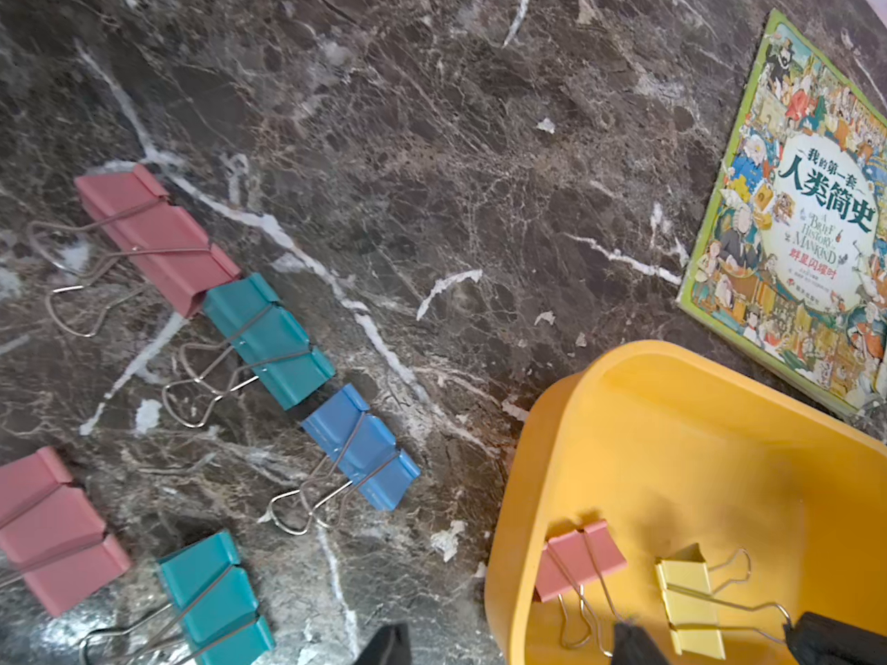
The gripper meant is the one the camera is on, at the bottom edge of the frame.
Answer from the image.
**Measure the sideways offset of the pink clip seen at (570, 548) from the jaws. I need it in mm.**
30 millimetres to the right

**I need the offset from my fingertips to the picture book along my own left/right, up/down and forward/back axes. I need it in mm.**
199 millimetres to the right, 4 millimetres up, 258 millimetres forward

**How far is the pink clip seen at (570, 548) beyond where the jaws currently end, along the gripper axis in mm?**
about 115 millimetres

